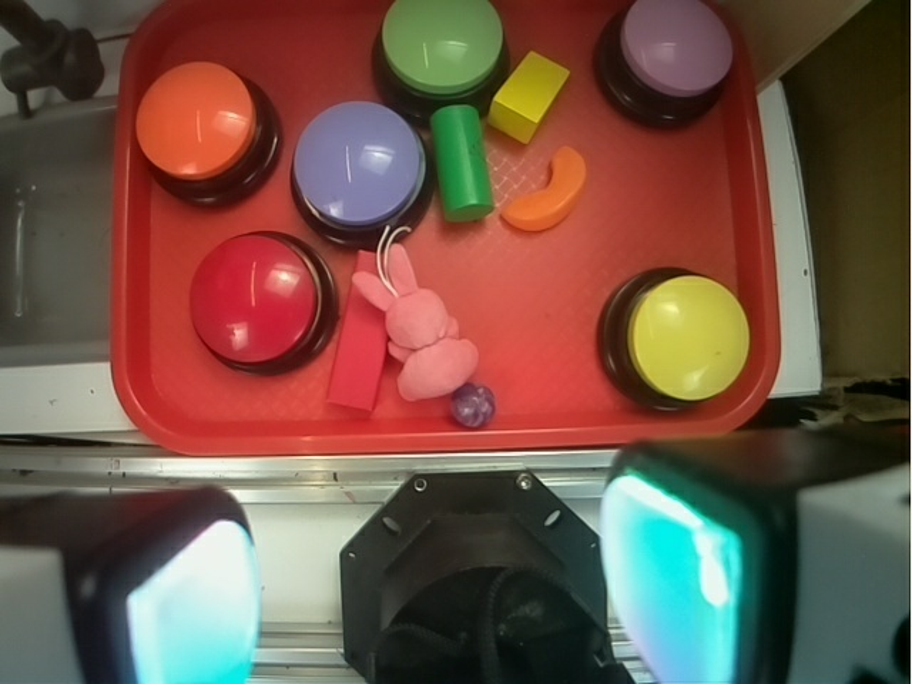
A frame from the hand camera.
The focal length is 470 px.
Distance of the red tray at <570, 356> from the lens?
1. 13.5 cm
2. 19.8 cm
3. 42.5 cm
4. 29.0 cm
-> 4. 29.0 cm
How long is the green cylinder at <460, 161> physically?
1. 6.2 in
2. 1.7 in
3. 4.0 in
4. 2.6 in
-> 4. 2.6 in
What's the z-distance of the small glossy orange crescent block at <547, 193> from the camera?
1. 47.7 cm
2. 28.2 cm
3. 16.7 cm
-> 2. 28.2 cm
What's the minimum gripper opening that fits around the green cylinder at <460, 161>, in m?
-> 0.030 m.
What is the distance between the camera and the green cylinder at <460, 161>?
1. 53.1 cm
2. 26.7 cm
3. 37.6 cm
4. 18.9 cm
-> 2. 26.7 cm
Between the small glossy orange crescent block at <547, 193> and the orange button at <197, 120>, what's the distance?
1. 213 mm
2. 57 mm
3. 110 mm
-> 1. 213 mm
